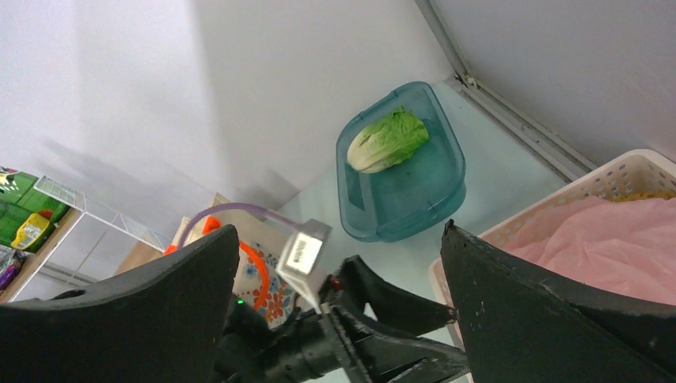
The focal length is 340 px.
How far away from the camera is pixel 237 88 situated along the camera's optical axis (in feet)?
2.544

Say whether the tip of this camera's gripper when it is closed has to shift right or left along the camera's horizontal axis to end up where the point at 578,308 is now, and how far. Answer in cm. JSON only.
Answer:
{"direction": "right", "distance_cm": 4.6}

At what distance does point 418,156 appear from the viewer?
74.0 cm

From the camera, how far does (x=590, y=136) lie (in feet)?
1.601

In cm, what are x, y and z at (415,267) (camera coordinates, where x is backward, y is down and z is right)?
(-59.2, 12.9, 12.9)

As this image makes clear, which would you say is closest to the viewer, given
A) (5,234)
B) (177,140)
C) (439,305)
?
(439,305)

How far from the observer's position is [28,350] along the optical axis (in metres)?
0.052

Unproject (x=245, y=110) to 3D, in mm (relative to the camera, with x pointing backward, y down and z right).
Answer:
(-810, -195, -226)

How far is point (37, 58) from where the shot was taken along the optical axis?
0.663 meters

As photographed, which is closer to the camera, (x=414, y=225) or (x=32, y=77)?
(x=414, y=225)

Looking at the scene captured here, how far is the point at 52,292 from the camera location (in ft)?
3.112

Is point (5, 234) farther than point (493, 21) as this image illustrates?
Yes

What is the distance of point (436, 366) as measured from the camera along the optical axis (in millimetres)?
267

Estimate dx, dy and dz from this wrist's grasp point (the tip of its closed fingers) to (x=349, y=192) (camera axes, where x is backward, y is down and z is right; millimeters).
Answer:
(-568, -18, 19)

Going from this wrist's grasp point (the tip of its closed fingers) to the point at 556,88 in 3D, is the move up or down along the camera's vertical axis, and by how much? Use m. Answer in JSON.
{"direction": "up", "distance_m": 0.168}

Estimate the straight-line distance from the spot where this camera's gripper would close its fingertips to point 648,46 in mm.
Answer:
335

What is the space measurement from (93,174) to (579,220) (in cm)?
97.8

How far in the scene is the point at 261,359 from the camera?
299mm

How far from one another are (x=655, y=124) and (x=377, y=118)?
53.4cm

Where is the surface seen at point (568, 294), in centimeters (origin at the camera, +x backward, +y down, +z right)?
(-7.5, 2.2, 5.0)

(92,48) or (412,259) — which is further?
(92,48)

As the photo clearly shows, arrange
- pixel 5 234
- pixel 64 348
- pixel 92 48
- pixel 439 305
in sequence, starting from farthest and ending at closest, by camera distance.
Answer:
pixel 92 48 → pixel 5 234 → pixel 439 305 → pixel 64 348

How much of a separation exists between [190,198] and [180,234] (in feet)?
0.948

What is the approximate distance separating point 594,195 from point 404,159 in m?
0.391

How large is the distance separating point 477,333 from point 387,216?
59.3 centimetres

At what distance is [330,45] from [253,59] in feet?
0.562

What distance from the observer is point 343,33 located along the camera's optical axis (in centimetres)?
75.1
